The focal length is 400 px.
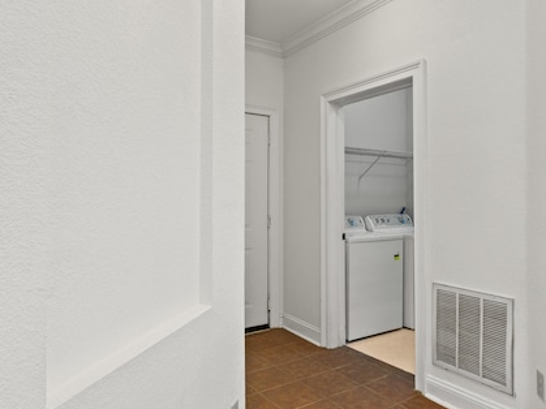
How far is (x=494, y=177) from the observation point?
2176 millimetres

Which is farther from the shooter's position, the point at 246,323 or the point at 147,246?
the point at 246,323

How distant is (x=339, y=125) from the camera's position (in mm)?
3458

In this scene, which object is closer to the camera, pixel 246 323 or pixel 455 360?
pixel 455 360

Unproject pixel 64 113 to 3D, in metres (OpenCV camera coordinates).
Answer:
(-0.47, -0.21, 0.94)

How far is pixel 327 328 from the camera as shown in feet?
11.3

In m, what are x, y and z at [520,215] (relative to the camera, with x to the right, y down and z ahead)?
(1.31, 0.06, 2.06)

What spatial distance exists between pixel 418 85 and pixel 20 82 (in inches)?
94.1

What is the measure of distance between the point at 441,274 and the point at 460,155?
74 centimetres

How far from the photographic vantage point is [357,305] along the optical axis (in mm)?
3546

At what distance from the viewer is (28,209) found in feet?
2.38

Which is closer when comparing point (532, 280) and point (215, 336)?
point (215, 336)

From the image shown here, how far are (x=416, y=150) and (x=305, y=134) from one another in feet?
4.28

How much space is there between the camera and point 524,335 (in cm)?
208

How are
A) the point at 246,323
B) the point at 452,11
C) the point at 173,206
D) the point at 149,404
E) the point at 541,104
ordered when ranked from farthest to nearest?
the point at 246,323
the point at 452,11
the point at 541,104
the point at 173,206
the point at 149,404

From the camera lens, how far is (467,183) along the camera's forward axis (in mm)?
2308

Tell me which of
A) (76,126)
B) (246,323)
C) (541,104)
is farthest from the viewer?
(246,323)

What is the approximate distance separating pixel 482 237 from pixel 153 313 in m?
1.83

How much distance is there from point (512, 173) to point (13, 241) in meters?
2.22

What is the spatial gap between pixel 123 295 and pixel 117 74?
60 centimetres

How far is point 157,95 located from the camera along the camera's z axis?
1307mm

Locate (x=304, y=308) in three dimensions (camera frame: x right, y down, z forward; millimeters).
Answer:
(295, 945, 3749)

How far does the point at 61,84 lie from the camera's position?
93cm
